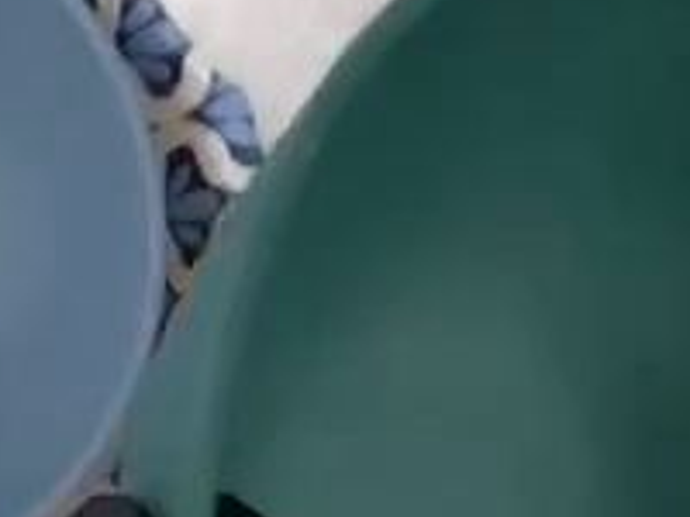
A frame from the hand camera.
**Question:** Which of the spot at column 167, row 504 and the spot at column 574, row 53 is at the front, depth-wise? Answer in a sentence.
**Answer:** Looking at the spot at column 167, row 504 and the spot at column 574, row 53, the camera sits closer to the spot at column 167, row 504.

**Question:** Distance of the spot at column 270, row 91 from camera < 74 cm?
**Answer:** Yep.

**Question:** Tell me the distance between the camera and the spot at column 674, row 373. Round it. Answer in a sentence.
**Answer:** Looking through the camera, the spot at column 674, row 373 is about 16 cm away.

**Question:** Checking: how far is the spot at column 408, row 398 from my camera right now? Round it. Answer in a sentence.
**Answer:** From the lens, the spot at column 408, row 398 is about 14 cm away.

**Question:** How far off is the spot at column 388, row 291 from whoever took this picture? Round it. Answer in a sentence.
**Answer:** The camera sees the spot at column 388, row 291 at a depth of 14 cm.

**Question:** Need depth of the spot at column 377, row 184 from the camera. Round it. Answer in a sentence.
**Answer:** The distance between the camera and the spot at column 377, row 184 comes out to 13 cm.

